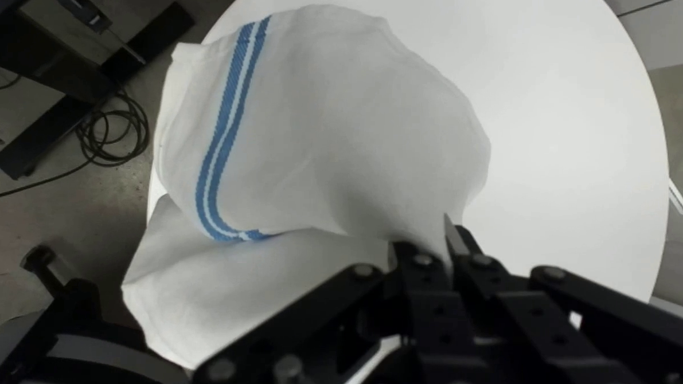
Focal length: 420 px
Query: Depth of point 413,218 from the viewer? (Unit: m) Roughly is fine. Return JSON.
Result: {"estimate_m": 0.15}
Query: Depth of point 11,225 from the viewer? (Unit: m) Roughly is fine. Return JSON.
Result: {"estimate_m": 1.17}
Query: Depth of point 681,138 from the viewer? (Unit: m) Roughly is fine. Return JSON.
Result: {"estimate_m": 1.63}
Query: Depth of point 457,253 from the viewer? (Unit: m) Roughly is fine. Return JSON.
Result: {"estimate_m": 0.14}
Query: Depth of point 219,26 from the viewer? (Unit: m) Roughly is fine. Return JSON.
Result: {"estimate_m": 0.55}
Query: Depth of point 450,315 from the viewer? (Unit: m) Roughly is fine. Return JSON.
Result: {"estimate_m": 0.10}
